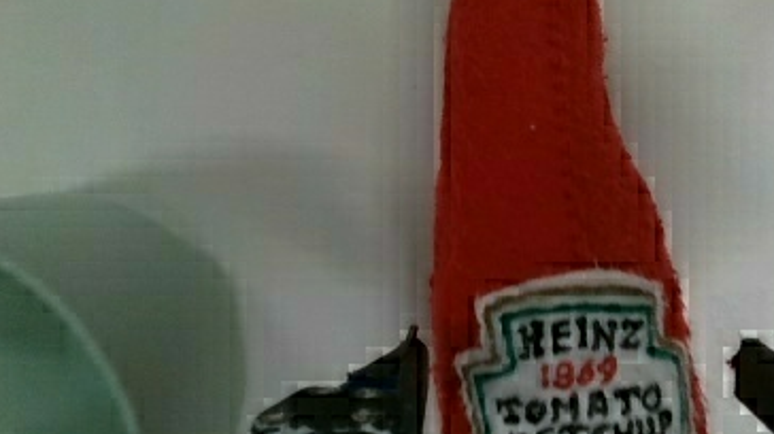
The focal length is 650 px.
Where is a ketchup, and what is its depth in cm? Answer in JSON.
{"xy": [543, 190], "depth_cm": 16.0}
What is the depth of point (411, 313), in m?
0.207
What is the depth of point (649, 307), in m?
0.152
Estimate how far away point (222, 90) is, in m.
0.201
